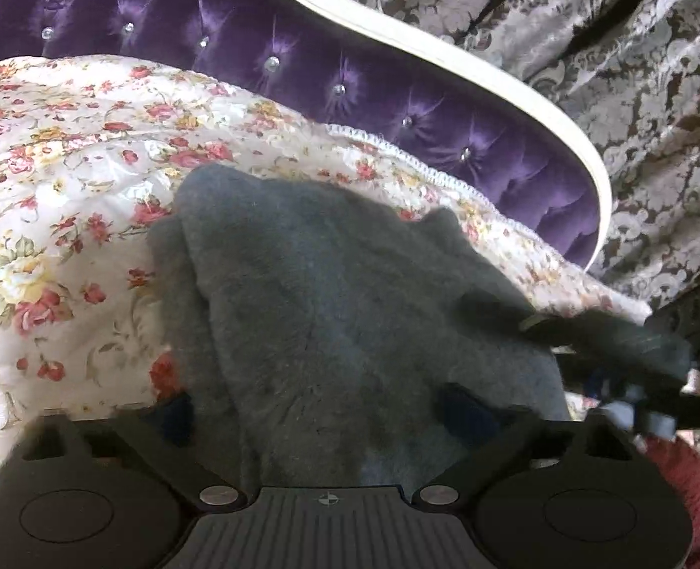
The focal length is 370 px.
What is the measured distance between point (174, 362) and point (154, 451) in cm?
7.0

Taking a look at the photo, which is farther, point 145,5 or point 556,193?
point 556,193

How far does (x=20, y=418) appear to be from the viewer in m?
0.084

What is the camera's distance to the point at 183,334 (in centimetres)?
13.9

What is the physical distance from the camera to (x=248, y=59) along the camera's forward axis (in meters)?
0.379

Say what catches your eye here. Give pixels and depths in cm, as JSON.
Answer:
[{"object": "floral bedspread", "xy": [57, 166], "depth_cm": 16.3}]

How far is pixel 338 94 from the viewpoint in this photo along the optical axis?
16.72 inches

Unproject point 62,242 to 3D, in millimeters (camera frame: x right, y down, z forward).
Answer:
(-133, -22, 135)

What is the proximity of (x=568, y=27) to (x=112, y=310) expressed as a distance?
0.613 meters

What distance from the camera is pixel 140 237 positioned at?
0.166 metres

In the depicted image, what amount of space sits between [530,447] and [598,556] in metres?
0.040

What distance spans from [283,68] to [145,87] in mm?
186

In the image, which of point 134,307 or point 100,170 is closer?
point 134,307

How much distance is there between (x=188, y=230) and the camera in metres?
0.155

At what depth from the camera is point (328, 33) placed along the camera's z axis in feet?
1.260

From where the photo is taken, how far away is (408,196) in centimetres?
36.7

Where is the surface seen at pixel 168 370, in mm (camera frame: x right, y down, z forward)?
(-71, 34, 132)

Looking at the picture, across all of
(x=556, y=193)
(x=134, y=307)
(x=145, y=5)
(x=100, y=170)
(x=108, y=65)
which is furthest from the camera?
(x=556, y=193)
